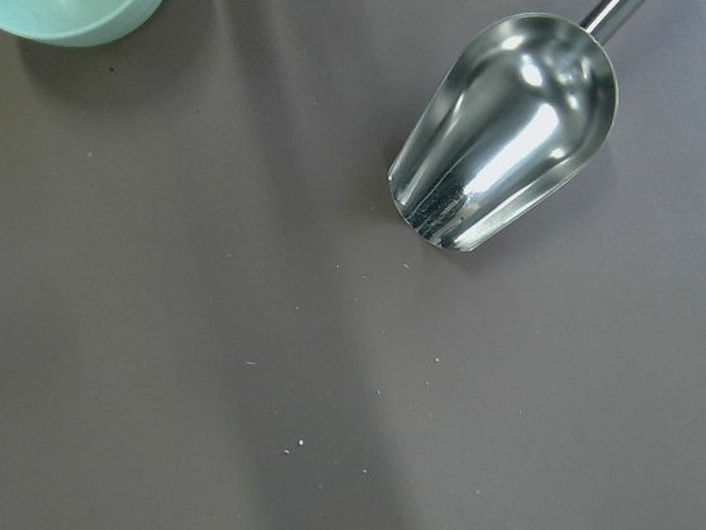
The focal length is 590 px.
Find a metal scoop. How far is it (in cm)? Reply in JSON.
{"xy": [506, 131], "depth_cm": 34.6}
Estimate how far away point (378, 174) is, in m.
0.378
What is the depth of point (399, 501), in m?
0.373
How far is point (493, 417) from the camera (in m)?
0.371
